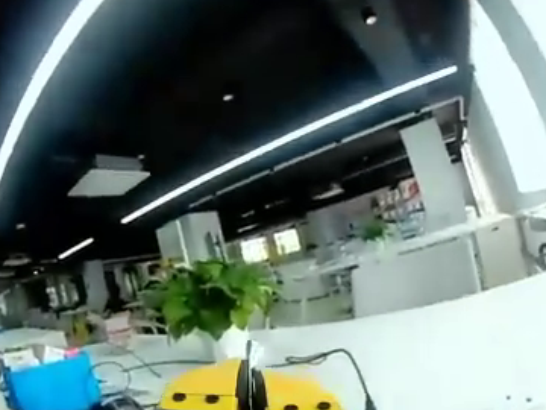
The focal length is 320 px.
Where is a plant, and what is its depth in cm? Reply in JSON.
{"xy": [211, 296], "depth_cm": 80.3}
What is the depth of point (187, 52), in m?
2.393
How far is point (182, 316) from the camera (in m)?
0.758
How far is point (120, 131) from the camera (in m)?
3.225
